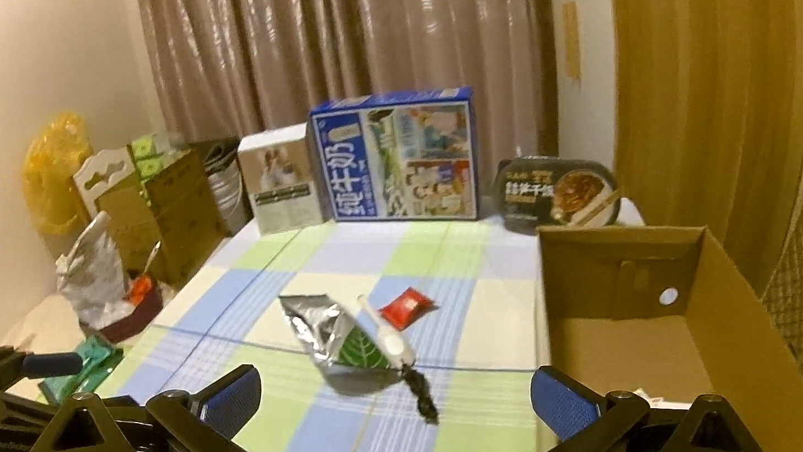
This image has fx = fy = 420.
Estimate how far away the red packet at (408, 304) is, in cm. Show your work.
Physical span ≈ 5.5 cm
Edges: (389, 321), (422, 294)
Span in the image = √((422 - 389)² + (321 - 294)²) = 43 px
Distance from the camera = focal length · physical span / span in the image = 420 · 5.5 / 43 = 53.7 cm
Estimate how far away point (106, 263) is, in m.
1.081
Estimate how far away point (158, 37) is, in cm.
154.6
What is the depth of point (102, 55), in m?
1.432
